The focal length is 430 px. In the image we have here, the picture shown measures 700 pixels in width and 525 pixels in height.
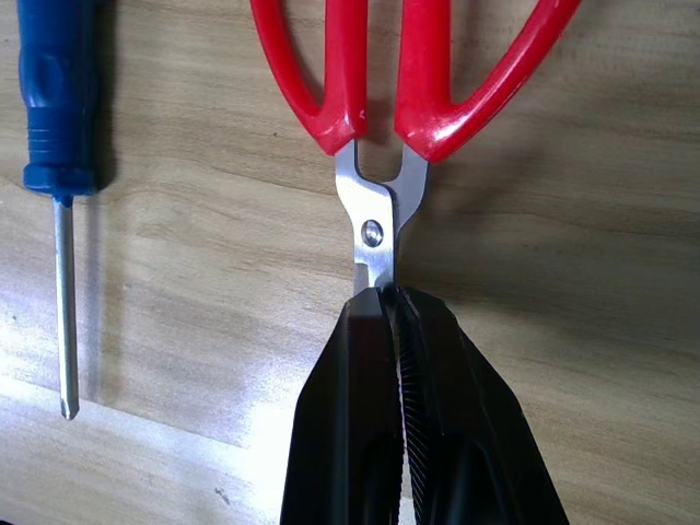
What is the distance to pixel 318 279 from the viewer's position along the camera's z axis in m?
0.122

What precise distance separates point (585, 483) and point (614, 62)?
10.3 centimetres

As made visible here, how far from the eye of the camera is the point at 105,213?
5.36 inches

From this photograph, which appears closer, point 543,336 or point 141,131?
point 543,336

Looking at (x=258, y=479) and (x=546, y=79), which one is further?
(x=258, y=479)

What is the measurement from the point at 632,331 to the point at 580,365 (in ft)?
0.048

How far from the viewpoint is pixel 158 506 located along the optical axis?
14.9cm

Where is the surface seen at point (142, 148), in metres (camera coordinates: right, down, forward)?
(-0.063, -0.035, 0.130)

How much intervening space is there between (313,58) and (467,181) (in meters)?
0.051

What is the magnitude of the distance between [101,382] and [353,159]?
0.118 metres

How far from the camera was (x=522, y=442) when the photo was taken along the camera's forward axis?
61 millimetres

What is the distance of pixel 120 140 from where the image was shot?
131 millimetres

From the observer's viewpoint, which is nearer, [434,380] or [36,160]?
[434,380]

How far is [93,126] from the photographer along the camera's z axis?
13.3cm

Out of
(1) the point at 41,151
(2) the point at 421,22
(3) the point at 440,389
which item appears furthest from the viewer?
(1) the point at 41,151

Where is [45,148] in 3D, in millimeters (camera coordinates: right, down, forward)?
(-90, -34, 125)

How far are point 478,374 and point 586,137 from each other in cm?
6.5

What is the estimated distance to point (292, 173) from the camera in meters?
0.119

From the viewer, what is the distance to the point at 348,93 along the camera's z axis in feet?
0.327

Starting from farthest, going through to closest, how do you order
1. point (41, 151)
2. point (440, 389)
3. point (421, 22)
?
1. point (41, 151)
2. point (421, 22)
3. point (440, 389)

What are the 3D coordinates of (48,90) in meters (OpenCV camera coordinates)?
(-0.086, -0.050, 0.122)

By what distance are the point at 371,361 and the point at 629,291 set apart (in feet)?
0.235

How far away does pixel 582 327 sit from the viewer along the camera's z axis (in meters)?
0.105
